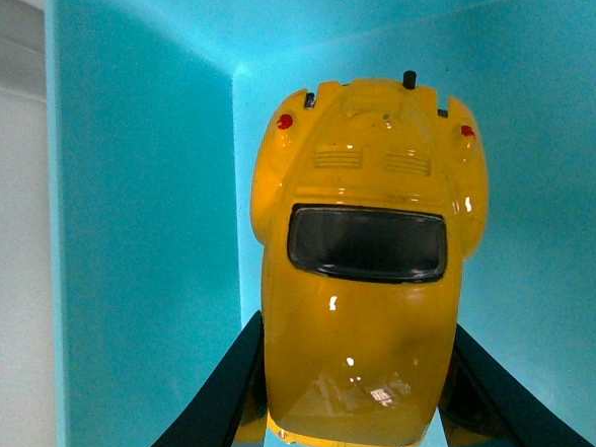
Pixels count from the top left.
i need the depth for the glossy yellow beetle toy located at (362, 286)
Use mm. About 67 mm
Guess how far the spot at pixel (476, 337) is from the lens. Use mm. About 176 mm
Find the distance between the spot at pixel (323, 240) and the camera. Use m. About 0.068 m
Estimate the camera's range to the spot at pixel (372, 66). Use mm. About 198 mm
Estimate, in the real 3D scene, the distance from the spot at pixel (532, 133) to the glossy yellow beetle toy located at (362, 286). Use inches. About 5.7 in
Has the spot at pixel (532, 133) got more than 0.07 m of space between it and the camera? Yep
